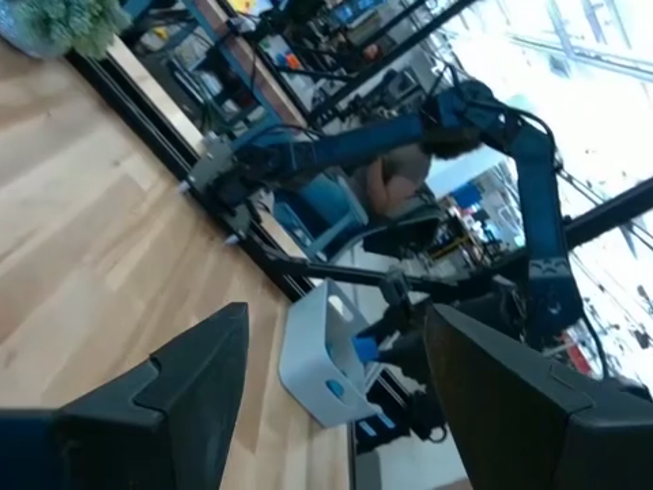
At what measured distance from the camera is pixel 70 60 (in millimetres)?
561

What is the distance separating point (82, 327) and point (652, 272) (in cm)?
422.6

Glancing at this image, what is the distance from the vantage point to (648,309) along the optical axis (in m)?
3.53

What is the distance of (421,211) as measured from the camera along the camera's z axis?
2.42m

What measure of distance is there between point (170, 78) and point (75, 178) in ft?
7.32

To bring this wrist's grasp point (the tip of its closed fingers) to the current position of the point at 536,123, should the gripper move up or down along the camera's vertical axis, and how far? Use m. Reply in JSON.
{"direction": "up", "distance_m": 0.162}

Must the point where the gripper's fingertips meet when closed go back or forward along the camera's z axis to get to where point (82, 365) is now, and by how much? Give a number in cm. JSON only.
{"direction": "forward", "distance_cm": 24.1}

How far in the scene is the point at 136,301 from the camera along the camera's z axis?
17.35 inches

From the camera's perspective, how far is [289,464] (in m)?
0.51

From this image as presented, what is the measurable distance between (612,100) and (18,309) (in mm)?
4984

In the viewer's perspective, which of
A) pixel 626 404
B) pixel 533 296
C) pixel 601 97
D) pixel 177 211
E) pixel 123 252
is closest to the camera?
pixel 626 404

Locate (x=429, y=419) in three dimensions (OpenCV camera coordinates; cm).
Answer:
(21.0, 36.0, 91.3)

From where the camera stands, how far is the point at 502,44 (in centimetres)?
482.3

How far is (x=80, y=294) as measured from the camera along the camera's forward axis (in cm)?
38.6

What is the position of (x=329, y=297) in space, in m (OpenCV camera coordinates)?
(0.005, 0.087, 0.734)

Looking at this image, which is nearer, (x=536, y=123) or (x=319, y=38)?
(x=536, y=123)

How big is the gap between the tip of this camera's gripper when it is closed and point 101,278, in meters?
0.38

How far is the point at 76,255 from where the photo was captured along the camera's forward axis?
0.41m

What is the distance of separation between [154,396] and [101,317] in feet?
1.25

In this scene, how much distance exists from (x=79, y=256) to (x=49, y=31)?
0.24m

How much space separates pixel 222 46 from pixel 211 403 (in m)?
1.67

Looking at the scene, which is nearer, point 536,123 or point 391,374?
point 536,123

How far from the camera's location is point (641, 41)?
385.4 centimetres

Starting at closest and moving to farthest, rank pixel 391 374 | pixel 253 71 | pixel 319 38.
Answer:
pixel 391 374 → pixel 253 71 → pixel 319 38

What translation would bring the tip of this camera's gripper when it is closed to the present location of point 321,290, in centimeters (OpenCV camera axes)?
(-1.3, 5.1, 58.0)

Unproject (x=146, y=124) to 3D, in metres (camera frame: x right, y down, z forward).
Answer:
(-0.255, -0.170, 0.611)
